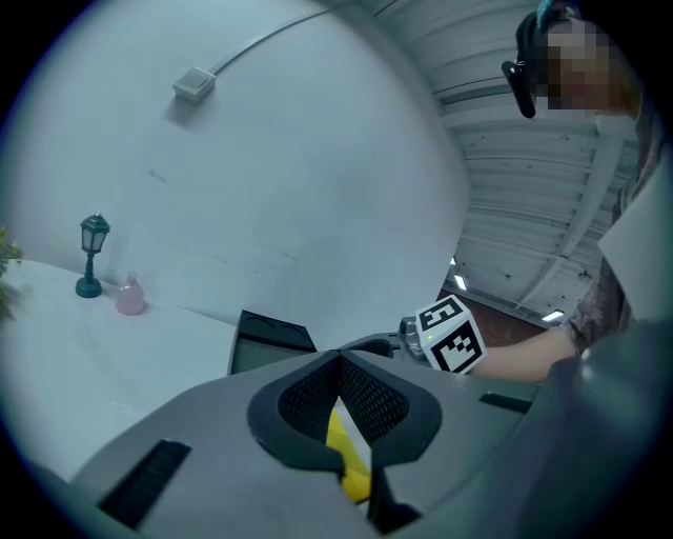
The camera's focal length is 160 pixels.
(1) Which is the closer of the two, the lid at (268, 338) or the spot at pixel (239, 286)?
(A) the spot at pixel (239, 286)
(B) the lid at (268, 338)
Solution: (B) the lid at (268, 338)
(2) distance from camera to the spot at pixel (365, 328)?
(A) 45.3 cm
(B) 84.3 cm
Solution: (B) 84.3 cm
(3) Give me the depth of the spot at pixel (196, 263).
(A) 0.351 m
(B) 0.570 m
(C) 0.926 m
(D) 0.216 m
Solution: (A) 0.351 m
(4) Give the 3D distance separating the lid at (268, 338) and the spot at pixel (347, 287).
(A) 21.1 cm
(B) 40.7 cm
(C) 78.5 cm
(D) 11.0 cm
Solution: (B) 40.7 cm
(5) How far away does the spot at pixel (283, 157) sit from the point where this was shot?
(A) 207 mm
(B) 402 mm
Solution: (B) 402 mm
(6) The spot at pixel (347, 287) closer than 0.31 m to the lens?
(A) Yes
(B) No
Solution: (B) No
